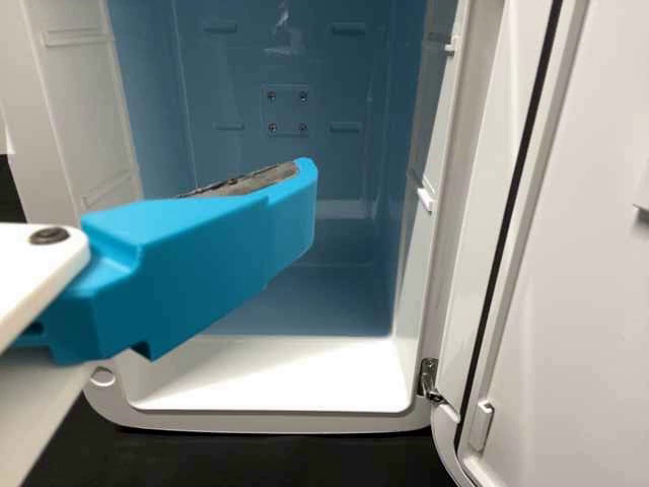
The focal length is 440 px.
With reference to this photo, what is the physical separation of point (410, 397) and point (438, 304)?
0.273 ft

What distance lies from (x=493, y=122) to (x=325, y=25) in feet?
0.77

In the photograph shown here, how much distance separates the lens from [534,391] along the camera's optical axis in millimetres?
228

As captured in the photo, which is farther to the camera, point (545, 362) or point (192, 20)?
point (192, 20)

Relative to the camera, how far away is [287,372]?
360mm

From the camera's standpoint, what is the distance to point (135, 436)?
340mm

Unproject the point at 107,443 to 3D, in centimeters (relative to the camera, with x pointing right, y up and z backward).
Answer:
(-15.9, -15.0, -33.4)

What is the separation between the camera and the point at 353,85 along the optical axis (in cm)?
41.7

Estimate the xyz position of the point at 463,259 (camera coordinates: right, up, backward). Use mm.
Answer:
(83, -9, -255)

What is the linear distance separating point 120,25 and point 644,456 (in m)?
0.38

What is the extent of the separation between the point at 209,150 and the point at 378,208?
0.18 meters

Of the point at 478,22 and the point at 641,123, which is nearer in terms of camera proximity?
the point at 641,123

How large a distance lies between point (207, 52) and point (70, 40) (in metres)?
0.17

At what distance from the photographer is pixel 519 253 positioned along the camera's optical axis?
0.718 feet

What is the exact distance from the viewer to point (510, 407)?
9.71 inches

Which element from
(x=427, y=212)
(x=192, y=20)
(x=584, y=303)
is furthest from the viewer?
(x=192, y=20)

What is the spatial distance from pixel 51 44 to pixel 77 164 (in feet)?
0.21

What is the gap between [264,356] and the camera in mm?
376

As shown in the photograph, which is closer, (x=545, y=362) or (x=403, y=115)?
(x=545, y=362)

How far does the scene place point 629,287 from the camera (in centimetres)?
17.4

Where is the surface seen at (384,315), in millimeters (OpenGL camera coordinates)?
(61, -67, -416)

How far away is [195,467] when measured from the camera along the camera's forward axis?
31.9cm

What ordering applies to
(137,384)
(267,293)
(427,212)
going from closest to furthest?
(427,212) → (137,384) → (267,293)
